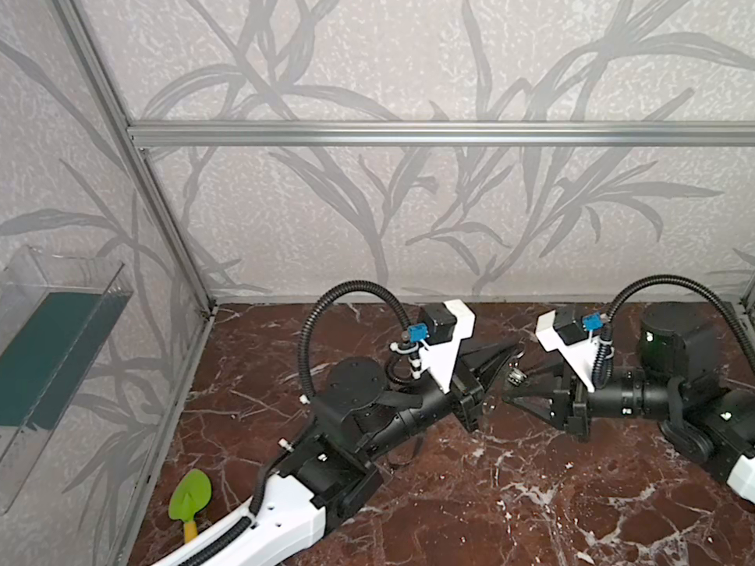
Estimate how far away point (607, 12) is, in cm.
84.6
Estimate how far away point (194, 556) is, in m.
0.46
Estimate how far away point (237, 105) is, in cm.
94.3
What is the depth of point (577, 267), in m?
1.22
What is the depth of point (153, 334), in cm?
108.4
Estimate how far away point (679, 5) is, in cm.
84.0
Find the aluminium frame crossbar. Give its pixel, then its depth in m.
(140, 134), 0.942 m
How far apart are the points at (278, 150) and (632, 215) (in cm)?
67.6
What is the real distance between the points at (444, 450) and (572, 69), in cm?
66.1
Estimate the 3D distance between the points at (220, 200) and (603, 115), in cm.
70.8
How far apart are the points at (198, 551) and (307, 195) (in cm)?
76.9
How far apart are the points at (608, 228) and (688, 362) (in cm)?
66.6
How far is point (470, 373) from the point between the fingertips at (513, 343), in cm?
7.6
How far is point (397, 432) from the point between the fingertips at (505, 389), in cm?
15.1
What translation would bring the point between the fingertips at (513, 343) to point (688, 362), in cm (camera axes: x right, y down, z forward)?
15.4, 2.0, -10.4
